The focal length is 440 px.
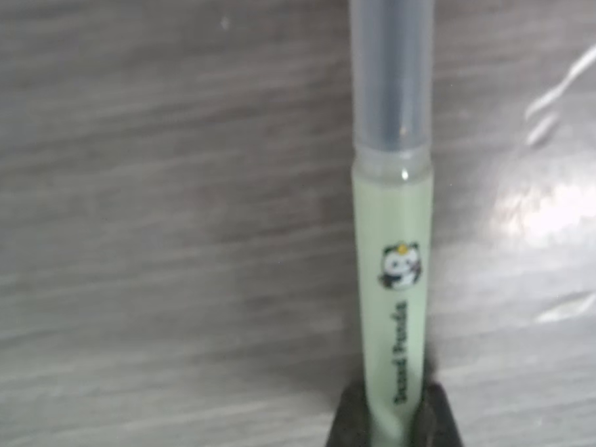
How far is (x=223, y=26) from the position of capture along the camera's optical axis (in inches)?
2.47

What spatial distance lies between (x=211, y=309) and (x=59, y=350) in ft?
0.107

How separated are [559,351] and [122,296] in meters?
0.088

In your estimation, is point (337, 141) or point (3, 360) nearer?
point (337, 141)

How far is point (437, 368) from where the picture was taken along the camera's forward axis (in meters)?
0.094

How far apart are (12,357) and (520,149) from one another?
10.5 centimetres

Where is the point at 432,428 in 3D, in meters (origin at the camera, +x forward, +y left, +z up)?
(0.082, -0.025, -0.035)

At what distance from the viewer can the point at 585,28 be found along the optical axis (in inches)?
2.13

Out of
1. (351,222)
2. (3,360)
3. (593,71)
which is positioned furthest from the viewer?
(3,360)

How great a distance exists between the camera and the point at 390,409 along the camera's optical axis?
0.088 metres

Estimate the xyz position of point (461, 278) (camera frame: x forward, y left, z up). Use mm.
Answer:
(81, -31, -10)

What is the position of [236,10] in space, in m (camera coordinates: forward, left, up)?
(0.061, 0.008, 0.028)

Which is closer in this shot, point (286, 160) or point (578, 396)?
point (286, 160)

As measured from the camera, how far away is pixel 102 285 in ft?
0.301

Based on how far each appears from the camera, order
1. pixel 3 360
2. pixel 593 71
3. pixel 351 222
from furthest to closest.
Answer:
pixel 3 360 → pixel 351 222 → pixel 593 71

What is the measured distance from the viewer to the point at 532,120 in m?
0.063

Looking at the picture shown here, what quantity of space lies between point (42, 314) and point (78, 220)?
23 millimetres

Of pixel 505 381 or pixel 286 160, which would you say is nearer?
pixel 286 160

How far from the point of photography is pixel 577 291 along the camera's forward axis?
7.9 cm

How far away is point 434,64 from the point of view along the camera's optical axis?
61mm

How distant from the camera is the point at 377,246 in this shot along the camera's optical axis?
67 millimetres

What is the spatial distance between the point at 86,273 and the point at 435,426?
0.225 ft

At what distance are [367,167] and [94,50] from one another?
0.139ft
